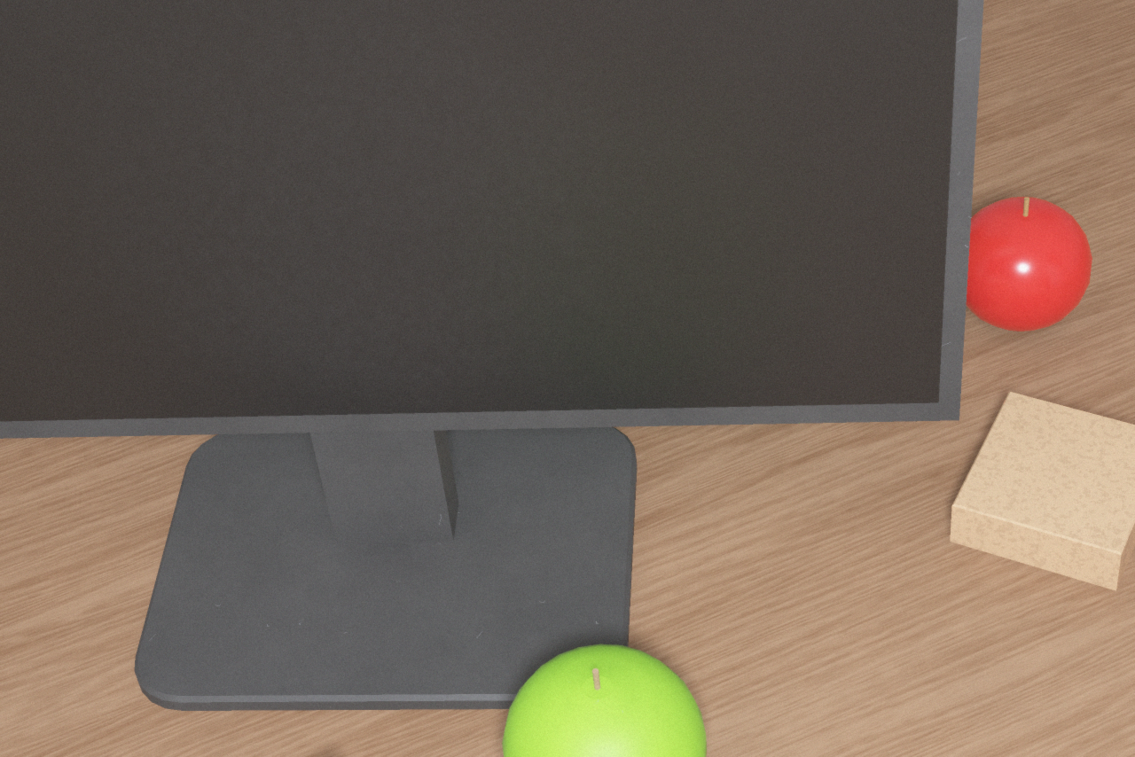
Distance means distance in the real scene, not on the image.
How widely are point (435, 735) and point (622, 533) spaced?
13.2 cm

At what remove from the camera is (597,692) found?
2.686 feet

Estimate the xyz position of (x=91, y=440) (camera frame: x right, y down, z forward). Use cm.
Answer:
(-23.9, 3.1, 105.8)

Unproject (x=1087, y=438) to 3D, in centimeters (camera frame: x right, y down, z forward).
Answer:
(23.8, 2.7, 96.5)

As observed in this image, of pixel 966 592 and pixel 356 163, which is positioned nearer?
pixel 356 163

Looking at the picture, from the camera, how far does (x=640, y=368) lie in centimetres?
87.6

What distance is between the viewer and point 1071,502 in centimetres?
93.7

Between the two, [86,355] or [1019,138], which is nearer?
[86,355]

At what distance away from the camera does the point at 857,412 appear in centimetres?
88.7

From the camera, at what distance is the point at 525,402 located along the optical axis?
0.89m

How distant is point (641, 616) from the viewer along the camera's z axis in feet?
3.10

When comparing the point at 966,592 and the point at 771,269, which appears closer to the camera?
the point at 771,269

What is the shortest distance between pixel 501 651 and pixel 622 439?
13.9 cm

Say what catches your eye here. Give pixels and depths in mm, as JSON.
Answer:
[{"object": "box", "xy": [1052, 491], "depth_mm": 943}]

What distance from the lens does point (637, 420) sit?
898 mm

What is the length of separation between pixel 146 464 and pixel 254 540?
9.1 cm

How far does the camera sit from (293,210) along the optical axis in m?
0.83

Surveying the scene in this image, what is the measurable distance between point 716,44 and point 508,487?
0.984 feet
